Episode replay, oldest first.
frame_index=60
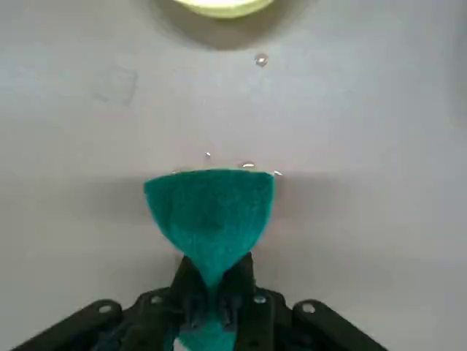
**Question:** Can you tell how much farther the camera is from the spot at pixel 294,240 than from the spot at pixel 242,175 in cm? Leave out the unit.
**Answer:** 5.9

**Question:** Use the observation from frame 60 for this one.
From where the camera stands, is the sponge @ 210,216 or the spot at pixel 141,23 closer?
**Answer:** sponge @ 210,216

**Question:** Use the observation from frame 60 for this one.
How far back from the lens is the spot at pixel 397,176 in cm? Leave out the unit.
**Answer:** 19.1

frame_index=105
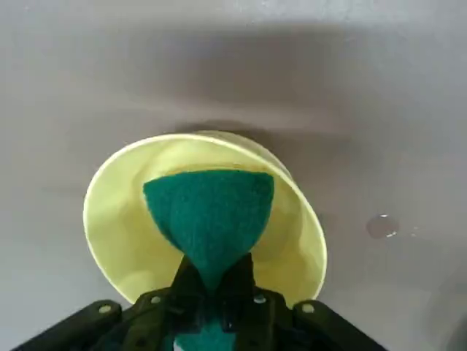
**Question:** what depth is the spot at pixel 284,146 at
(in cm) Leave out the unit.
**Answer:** 15.2

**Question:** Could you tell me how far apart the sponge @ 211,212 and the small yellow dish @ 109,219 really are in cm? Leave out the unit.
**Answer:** 5.9

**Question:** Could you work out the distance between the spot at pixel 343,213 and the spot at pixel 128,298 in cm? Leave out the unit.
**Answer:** 13.1

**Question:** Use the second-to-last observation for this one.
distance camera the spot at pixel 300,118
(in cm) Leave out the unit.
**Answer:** 18.9

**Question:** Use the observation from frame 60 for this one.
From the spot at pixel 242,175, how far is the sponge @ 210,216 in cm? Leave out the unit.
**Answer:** 2.6

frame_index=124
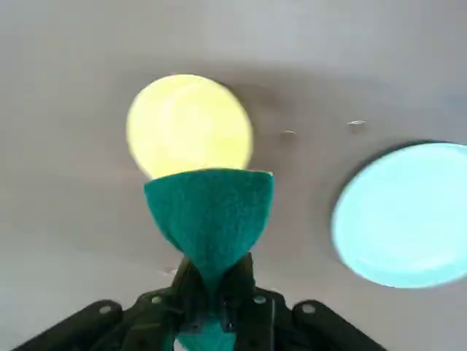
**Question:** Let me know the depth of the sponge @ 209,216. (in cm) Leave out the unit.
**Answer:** 13.2

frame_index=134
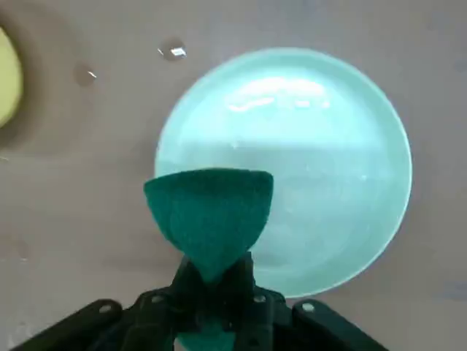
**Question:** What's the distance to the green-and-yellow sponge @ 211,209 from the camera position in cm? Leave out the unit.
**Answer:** 13.4

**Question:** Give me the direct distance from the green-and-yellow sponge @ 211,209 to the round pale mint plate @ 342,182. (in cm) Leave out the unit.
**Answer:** 12.6

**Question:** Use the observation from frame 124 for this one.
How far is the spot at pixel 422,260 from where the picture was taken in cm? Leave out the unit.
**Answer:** 33.9

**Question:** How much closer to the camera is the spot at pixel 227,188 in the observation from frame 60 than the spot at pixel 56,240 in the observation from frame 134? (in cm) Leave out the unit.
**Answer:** 11.6

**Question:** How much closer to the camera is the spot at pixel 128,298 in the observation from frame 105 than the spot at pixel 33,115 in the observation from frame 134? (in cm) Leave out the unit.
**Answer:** 7.3

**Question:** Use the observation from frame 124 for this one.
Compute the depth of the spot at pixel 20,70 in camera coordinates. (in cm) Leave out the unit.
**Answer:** 31.1

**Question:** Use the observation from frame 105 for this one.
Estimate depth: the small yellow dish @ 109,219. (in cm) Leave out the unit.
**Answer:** 15.0

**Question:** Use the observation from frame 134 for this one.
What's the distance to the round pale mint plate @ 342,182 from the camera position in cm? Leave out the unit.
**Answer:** 21.8

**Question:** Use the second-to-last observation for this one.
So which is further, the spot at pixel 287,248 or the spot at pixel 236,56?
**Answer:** spot at pixel 287,248

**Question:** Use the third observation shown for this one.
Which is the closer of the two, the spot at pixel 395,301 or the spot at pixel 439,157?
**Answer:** spot at pixel 439,157

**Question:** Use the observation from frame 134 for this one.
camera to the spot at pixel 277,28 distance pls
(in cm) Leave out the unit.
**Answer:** 20.1

